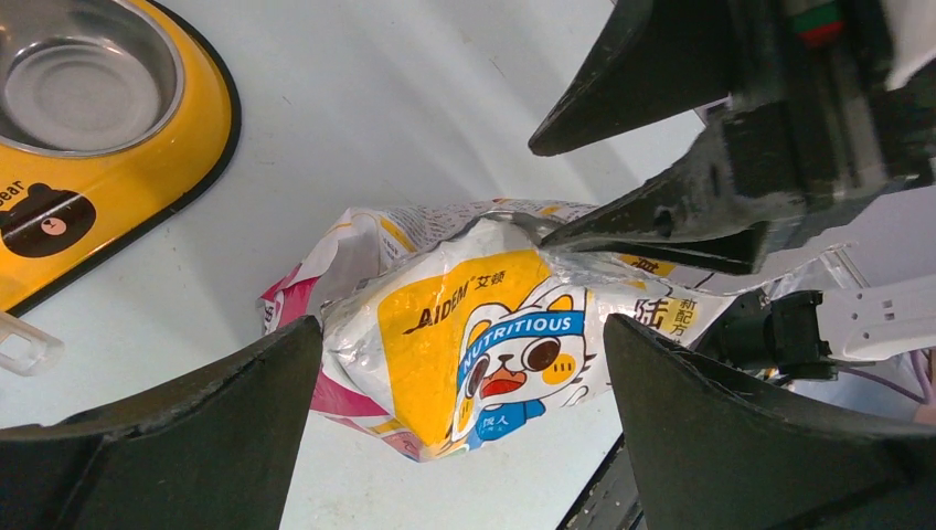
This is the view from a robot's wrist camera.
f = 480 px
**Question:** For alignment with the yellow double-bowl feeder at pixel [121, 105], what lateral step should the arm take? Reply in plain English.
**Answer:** Centering the tool tip on the yellow double-bowl feeder at pixel [121, 105] calls for a sideways translation of 10.9 in left.

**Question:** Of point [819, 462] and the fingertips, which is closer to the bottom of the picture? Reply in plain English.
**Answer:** Point [819, 462] is nearer the bottom of the picture than the fingertips.

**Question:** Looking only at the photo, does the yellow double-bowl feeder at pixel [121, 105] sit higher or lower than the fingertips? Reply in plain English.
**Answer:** In the photo, the yellow double-bowl feeder at pixel [121, 105] appears higher than the fingertips.

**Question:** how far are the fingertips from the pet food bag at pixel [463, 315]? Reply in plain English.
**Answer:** Right now, the pet food bag at pixel [463, 315] is 2.0 in from the gripper tips.

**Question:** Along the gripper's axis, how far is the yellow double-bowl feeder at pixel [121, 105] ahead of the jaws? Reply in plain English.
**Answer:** Measured along the approach axis, the fingertips are short of the yellow double-bowl feeder at pixel [121, 105] by 10.2 in.

